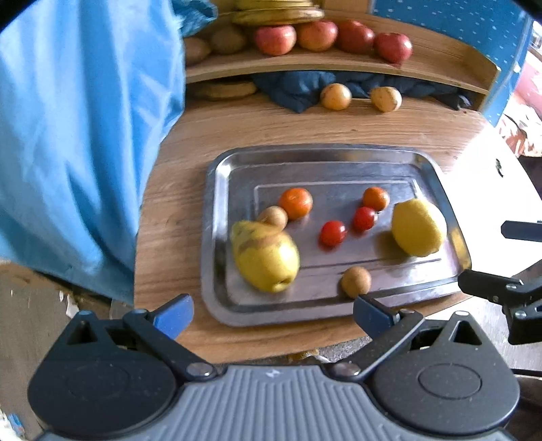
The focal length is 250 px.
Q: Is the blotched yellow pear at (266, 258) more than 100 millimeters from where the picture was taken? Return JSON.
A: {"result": true}
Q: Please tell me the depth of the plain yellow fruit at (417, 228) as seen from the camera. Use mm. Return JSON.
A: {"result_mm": 216}
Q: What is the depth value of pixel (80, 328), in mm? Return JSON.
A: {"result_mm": 70}
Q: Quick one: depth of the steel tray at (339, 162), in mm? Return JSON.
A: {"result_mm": 304}
